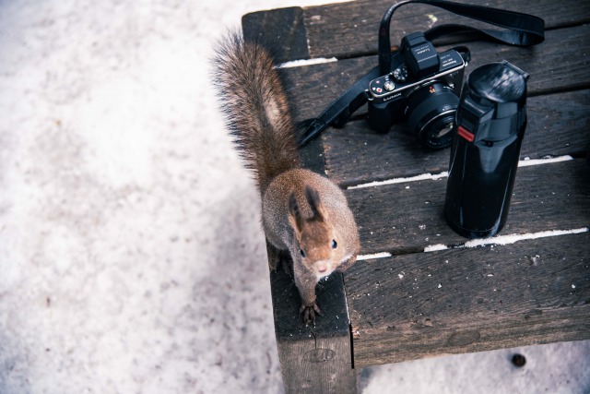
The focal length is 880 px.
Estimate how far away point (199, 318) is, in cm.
108.5
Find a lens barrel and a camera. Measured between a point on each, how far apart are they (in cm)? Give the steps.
Lens barrel: at (432, 113), depth ≈ 84.2 cm
Camera: at (418, 91), depth ≈ 86.7 cm
Gap in the image plane ≈ 2.6 cm
Depth gap = 86.7 − 84.2 = 2.5 cm
Distance = √(gap in the image plane² + depth gap²) = √(2.6² + 2.5²) = 3.6 cm
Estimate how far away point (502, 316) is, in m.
0.79
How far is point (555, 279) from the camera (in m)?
0.80
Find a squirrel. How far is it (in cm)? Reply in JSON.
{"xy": [279, 171], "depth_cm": 90.0}
